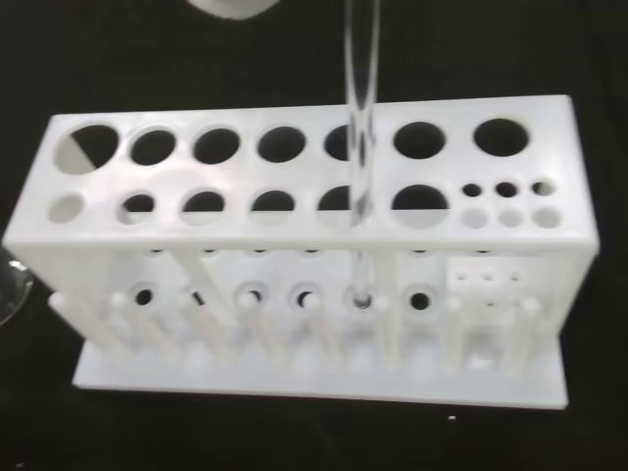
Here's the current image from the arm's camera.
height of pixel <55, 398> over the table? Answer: Pixel <55, 398> is 0.0 cm above the table.
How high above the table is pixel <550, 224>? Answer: Pixel <550, 224> is 8.8 cm above the table.
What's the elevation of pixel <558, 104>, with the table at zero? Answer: Measured up from the table, pixel <558, 104> is at 8.9 cm.
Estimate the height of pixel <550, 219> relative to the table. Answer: Measured up from the table, pixel <550, 219> is at 8.8 cm.
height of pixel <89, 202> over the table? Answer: Relative to the table, the height of pixel <89, 202> is 8.7 cm.
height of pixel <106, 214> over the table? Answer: Pixel <106, 214> is 8.7 cm above the table.
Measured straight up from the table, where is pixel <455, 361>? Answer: Relative to the table, the height of pixel <455, 361> is 1.8 cm.
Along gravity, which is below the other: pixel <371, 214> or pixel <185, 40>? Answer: The one that's lower is pixel <185, 40>.
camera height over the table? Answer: The lens's height over the table is 27.4 cm.
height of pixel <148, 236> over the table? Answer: Measured up from the table, pixel <148, 236> is at 8.8 cm.
